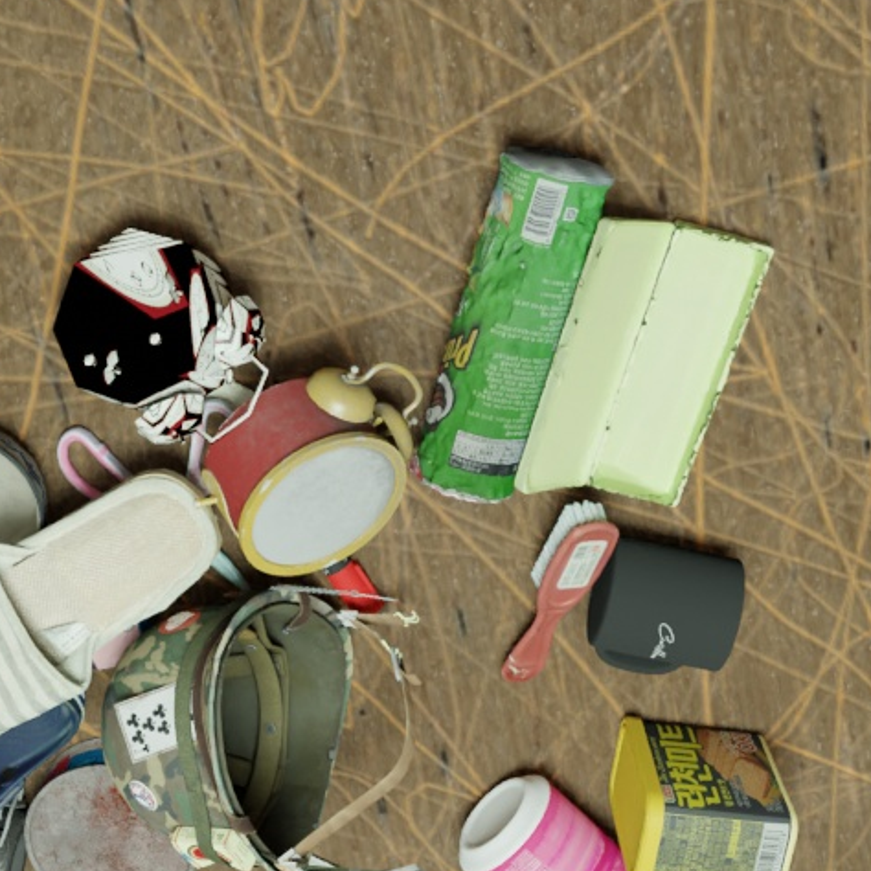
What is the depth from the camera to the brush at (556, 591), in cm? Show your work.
Edges: (601, 505), (505, 679)
Physical size across the line of sight ≈ 13.6 cm
Apparent size = √((601 − 505)² + (679 − 505)²) = 199 px
Focal length ≈ 1690 px
Depth = focal length × physical size ÷ apparent size = 1690 × 13.6 ÷ 199 = 115.5 cm
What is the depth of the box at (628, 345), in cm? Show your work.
Edges: (693, 225), (604, 492)
Physical size across the line of sight ≈ 18.1 cm
Apparent size = √((693 − 604)² + (492 − 225)²) = 281 px
Depth = focal length × physical size ÷ apparent size = 1690 × 18.1 ÷ 281 = 108.9 cm
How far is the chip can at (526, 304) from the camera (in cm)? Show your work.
Edges: (560, 155), (454, 498)
Physical size across the line of sight ≈ 22.9 cm
Apparent size = √((560 − 454)² + (498 − 155)²) = 359 px
Depth = focal length × physical size ÷ apparent size = 1690 × 22.9 ÷ 359 = 107.8 cm
